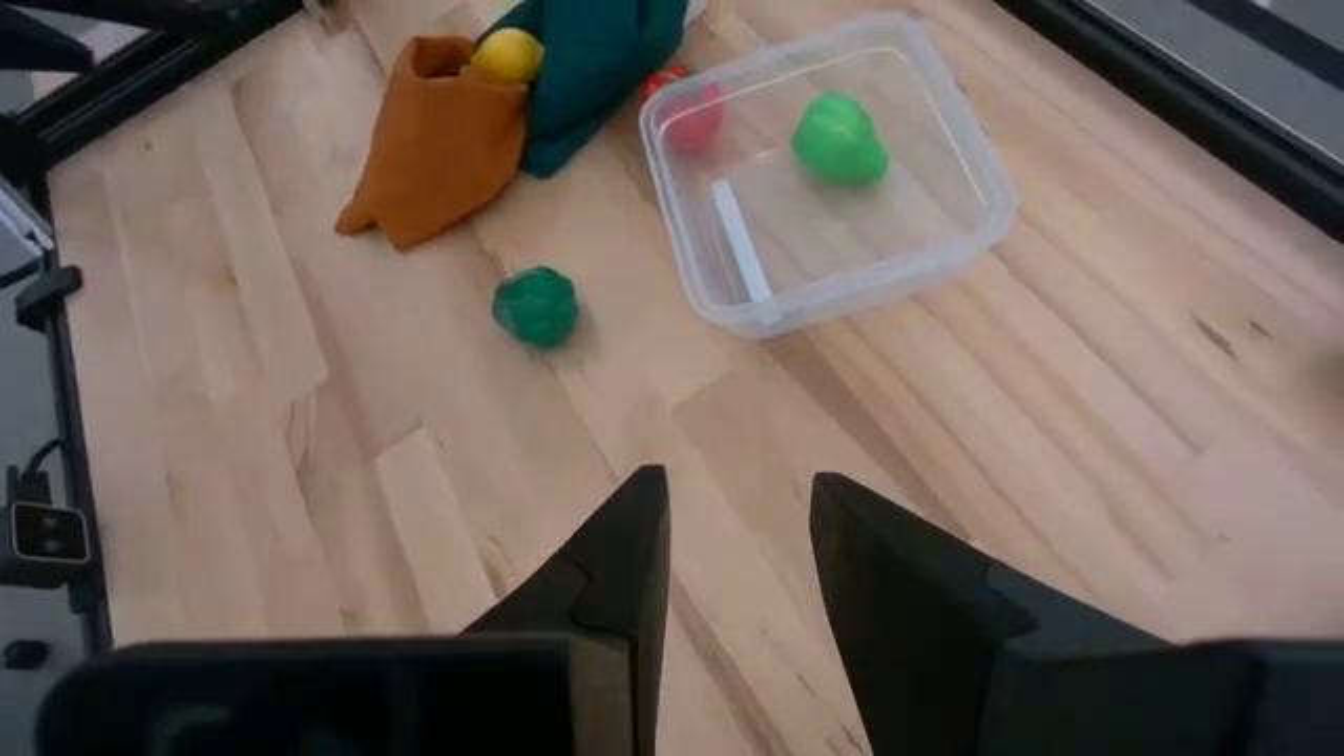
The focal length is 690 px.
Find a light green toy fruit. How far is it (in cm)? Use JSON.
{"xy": [836, 145], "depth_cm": 40.4}
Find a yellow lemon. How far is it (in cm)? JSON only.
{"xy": [507, 55], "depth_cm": 51.2}
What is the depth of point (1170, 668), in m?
0.044
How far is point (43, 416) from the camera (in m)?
0.530
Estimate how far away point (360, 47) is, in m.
0.625
